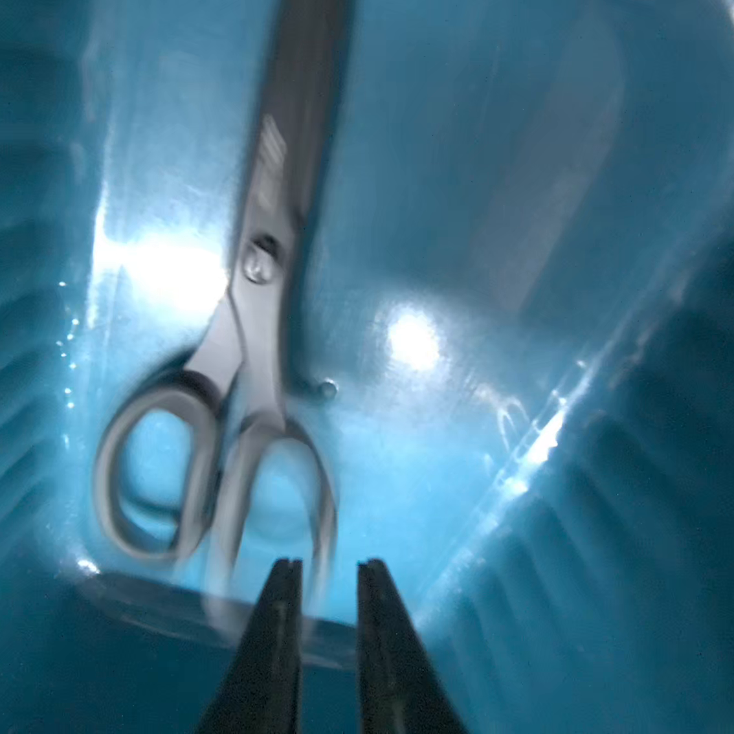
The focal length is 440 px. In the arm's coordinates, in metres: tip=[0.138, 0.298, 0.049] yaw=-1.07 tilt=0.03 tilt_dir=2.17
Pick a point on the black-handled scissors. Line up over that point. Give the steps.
Black-handled scissors: at (244, 338)
Where the gripper would land: (315, 458)
Gap right in the image ≈ -0.018 m
Gap up in the image ≈ 0.037 m
Image right, in the arm's axes = (cos(yaw), sin(yaw)) = (cos(-1.07), sin(-1.07)) = (0.480, -0.877)
Image up, in the arm's axes = (-sin(yaw), cos(yaw)) = (0.877, 0.480)
Move = gap right × image right + gap up × image up = -0.018 × (0.480, -0.877) + 0.037 × (0.877, 0.480) = (0.024, 0.034) m
Goal = tip + move = (0.138, 0.298) + (0.024, 0.034) = (0.162, 0.332) m
Length of the move = √(0.024² + 0.034²) = 0.042 m
Lined up already (within 0.02 m)? 0.042 ≥ 0.02, so no
